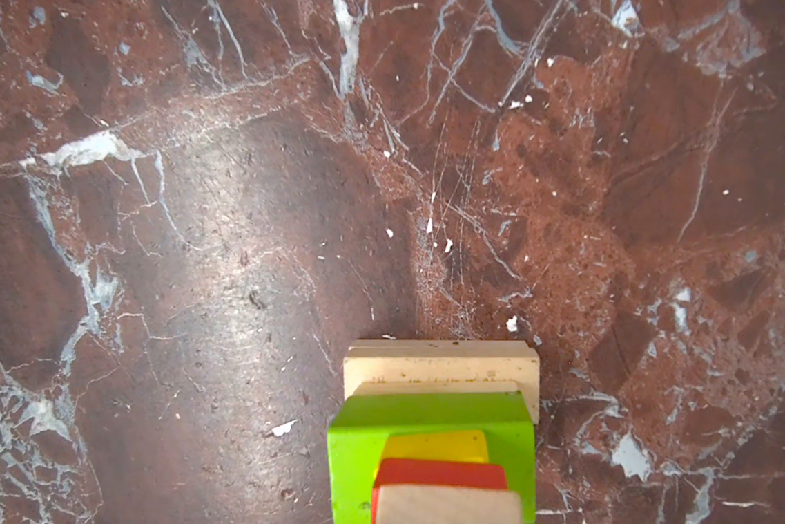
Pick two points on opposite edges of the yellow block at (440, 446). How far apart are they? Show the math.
Actual span ~ 2.8 cm
Edges: (384, 446), (486, 446)
Span in the image = 486 - 384 = 102 px
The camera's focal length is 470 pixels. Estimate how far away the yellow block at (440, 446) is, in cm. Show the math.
Depth = focal length * actual span / span in the image = 470 * 2.8 / 102 = 12.9 cm
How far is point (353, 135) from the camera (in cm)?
19.7
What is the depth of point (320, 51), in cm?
19.3
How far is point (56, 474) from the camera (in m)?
0.223
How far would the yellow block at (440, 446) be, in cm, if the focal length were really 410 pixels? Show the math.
Depth = focal length * actual span / span in the image = 410 * 2.8 / 102 = 11.3 cm
